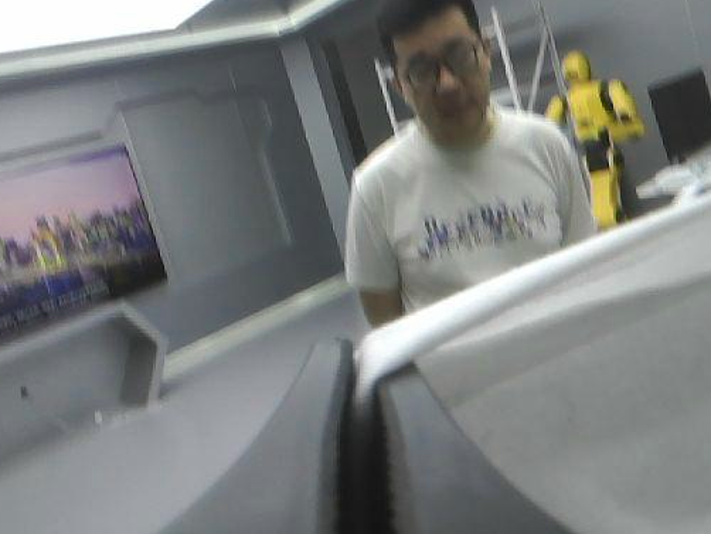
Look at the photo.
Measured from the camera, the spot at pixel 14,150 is 3.25 m away.
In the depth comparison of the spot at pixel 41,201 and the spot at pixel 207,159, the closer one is the spot at pixel 41,201.
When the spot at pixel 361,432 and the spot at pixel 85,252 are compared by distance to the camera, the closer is the spot at pixel 361,432.
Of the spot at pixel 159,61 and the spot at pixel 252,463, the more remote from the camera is the spot at pixel 159,61.
